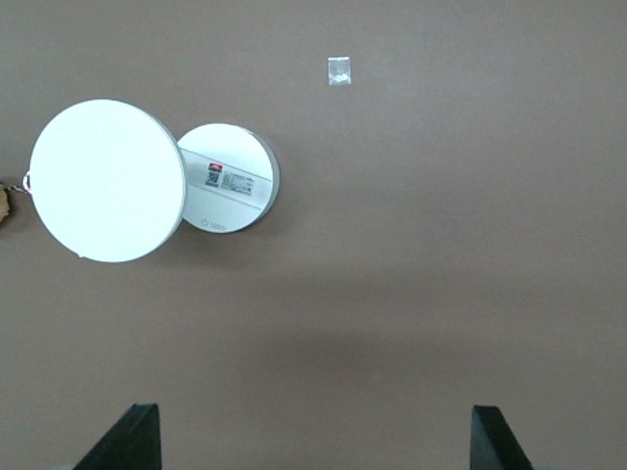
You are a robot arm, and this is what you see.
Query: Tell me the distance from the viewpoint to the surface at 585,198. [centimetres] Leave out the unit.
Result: 56.0
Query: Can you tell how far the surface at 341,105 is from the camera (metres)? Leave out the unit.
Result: 0.577
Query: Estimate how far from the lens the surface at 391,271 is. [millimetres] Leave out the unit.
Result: 597
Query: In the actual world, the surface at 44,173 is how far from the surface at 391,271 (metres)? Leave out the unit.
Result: 0.360
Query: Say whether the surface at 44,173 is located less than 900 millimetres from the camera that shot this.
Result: Yes.
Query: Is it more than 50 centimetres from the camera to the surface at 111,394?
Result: Yes.
